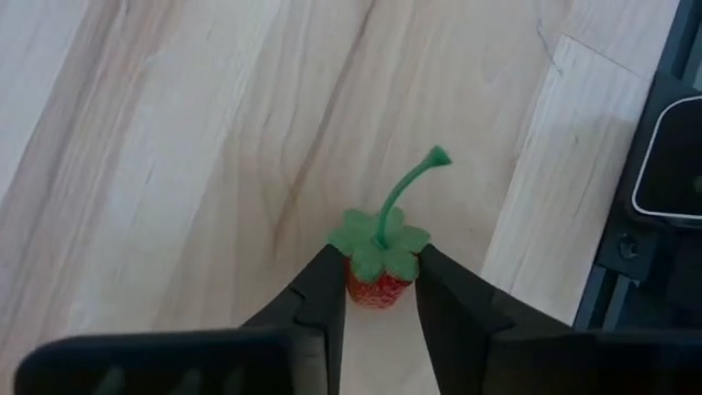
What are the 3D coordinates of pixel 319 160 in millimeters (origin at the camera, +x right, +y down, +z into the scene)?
(-11, -13, 111)

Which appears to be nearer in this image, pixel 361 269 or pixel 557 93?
pixel 361 269

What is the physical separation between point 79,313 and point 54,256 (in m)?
0.017

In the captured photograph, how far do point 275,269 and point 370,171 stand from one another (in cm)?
4.2

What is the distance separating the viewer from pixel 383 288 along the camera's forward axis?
0.095 metres

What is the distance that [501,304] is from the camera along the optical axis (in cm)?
6.8

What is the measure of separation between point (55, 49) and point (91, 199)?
0.042m

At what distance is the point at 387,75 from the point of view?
0.115m

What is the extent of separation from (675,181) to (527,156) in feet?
0.148

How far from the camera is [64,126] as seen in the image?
9.6 centimetres

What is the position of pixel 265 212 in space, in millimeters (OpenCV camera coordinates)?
(-27, 3, 108)

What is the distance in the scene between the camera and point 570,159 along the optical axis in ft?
0.423

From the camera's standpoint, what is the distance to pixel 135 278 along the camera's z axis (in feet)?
0.330

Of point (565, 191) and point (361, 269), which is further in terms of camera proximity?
point (565, 191)

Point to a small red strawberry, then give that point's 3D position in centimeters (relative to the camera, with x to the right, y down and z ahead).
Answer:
(377, 288), at (0.6, 2.3, 9.5)

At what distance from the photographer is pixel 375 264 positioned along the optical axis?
0.094 m

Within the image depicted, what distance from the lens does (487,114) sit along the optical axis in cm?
12.2
